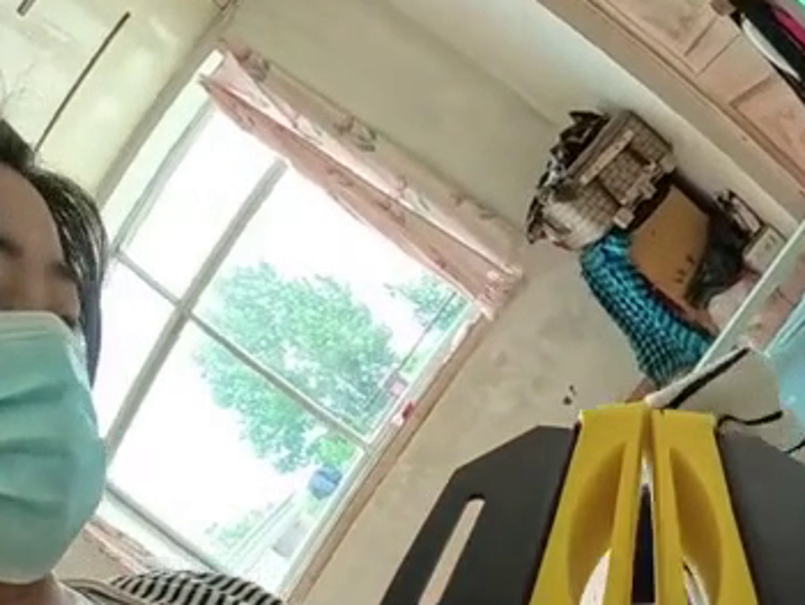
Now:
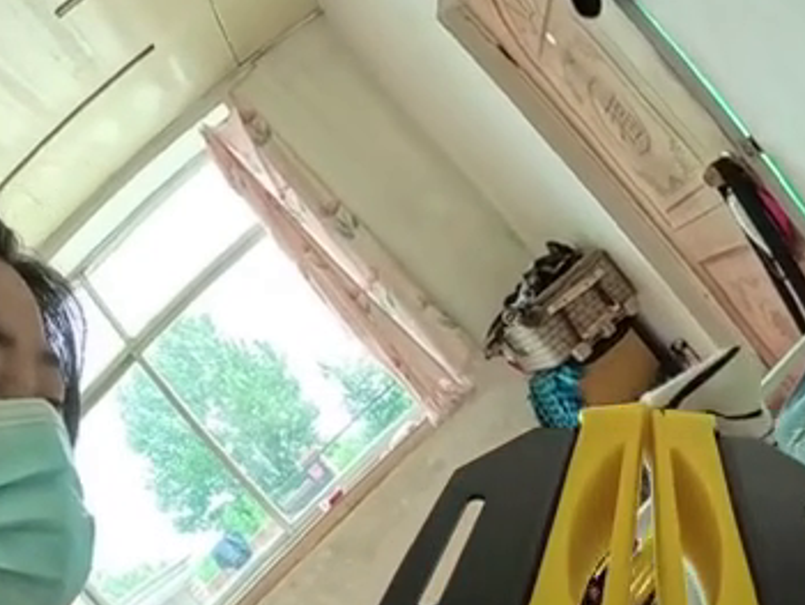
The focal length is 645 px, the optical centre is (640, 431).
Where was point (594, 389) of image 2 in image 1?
[644, 256]
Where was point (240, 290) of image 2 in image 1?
[279, 228]
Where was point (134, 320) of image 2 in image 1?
[179, 282]
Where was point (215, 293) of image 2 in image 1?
[253, 236]
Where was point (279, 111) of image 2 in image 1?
[273, 42]
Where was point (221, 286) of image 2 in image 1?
[257, 227]
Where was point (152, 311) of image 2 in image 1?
[195, 268]
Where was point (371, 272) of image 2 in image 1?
[399, 180]
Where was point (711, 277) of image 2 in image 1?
[744, 116]
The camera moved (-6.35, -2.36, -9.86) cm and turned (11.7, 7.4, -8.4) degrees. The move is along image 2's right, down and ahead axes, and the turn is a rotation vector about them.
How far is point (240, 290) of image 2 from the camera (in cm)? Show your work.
Match in image 1: (279, 228)
Lens distortion: too large to triangulate
Estimated depth: about 341.8 cm
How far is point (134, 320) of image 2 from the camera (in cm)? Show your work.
Match in image 1: (179, 282)
Lens distortion: too large to triangulate
Estimated depth: about 321.3 cm
